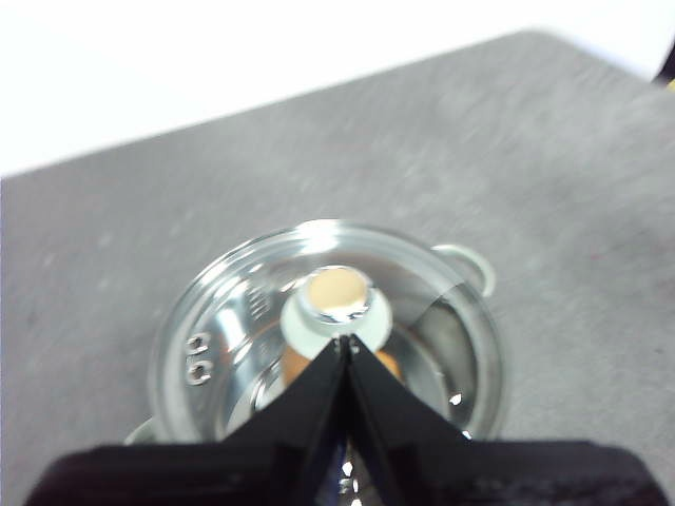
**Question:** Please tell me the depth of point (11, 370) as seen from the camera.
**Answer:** 47.1 cm.

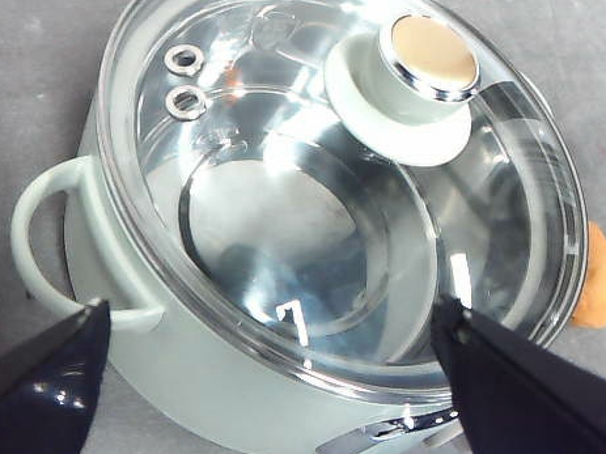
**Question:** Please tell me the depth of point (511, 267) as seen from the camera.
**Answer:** 31.5 cm.

